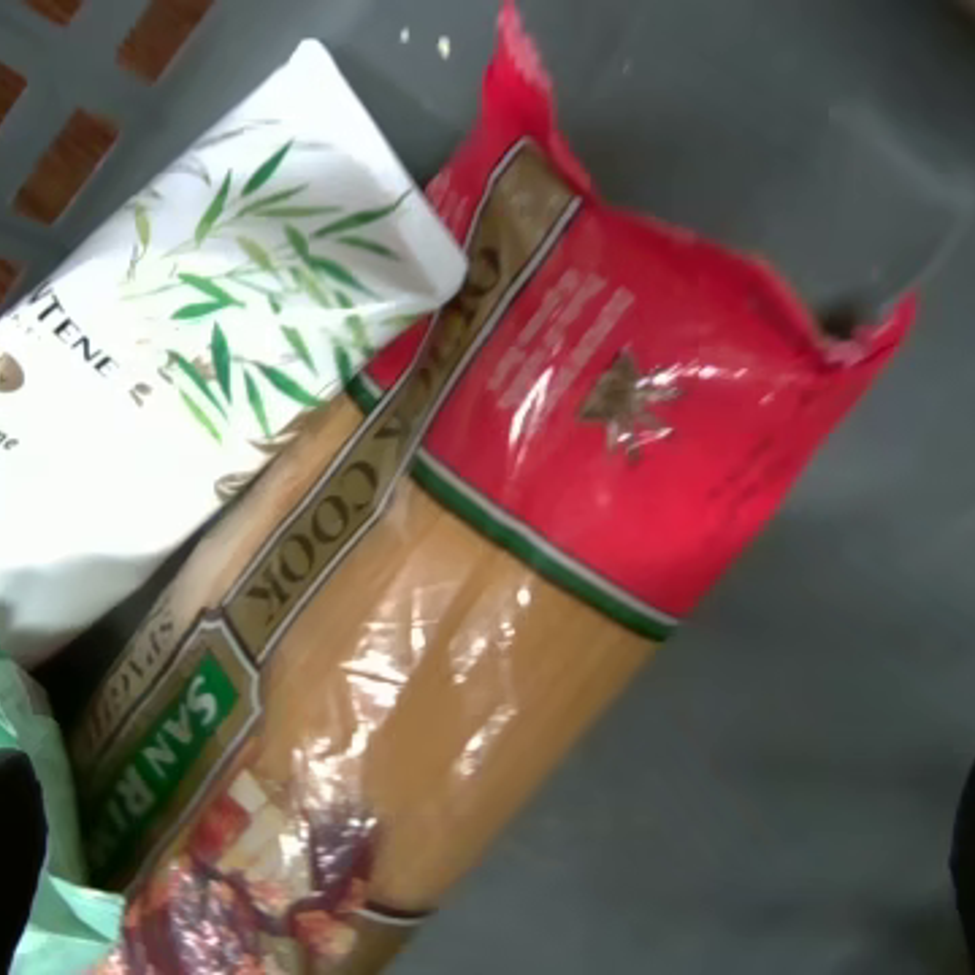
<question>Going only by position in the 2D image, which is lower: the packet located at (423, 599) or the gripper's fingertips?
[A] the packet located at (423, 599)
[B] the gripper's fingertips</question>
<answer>B</answer>
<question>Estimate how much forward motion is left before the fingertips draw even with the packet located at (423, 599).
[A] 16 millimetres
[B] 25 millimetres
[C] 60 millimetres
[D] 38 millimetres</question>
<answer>C</answer>
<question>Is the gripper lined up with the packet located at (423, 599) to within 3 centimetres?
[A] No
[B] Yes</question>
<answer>B</answer>
